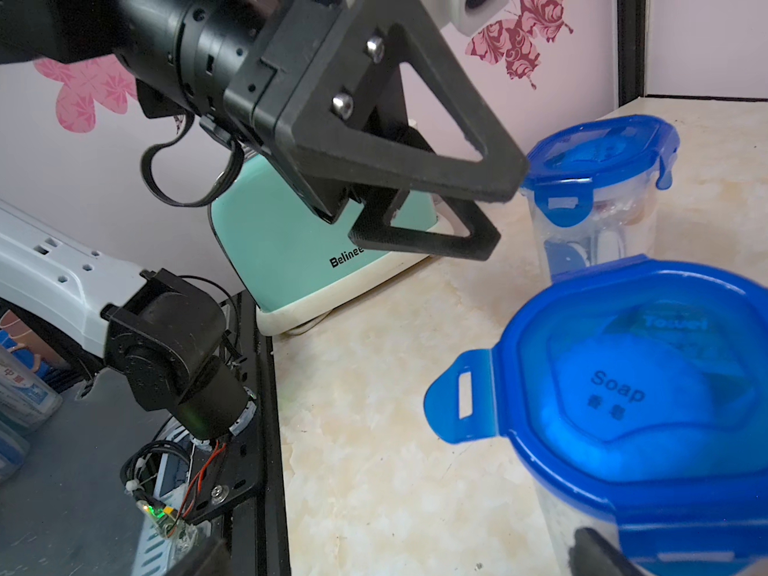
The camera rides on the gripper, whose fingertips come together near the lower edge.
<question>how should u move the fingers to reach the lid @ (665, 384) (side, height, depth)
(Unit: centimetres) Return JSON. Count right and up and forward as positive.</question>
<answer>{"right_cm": 7.2, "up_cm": 2.9, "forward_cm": 2.8}</answer>
